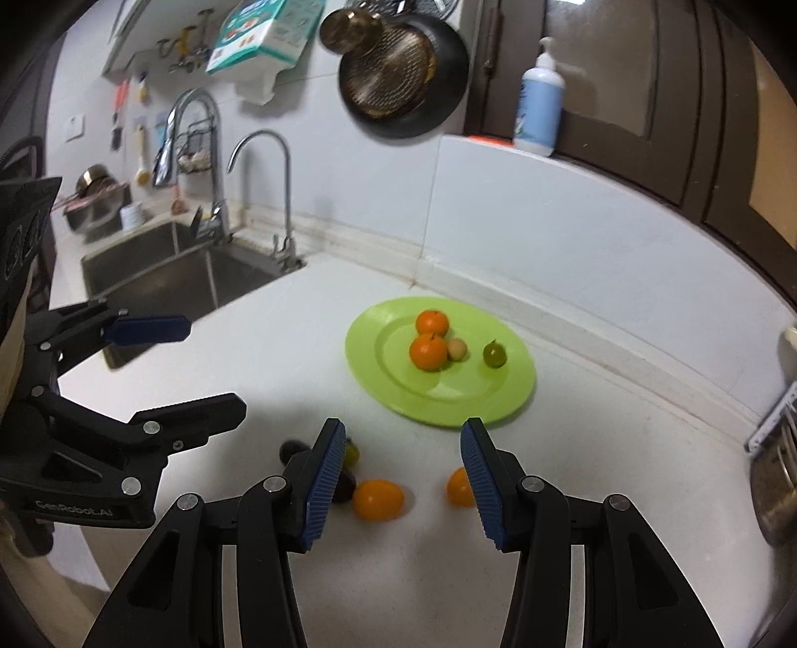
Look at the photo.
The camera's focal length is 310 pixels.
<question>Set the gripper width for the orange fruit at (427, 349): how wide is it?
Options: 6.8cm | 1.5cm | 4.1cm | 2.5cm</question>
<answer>4.1cm</answer>
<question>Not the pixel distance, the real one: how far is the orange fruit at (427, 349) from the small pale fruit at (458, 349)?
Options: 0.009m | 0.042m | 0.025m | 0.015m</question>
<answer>0.042m</answer>
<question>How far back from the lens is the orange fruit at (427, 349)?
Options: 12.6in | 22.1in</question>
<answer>12.6in</answer>
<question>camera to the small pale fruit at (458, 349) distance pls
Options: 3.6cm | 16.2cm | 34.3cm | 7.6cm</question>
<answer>34.3cm</answer>
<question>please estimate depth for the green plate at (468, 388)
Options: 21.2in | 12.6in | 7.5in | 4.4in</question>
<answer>12.6in</answer>
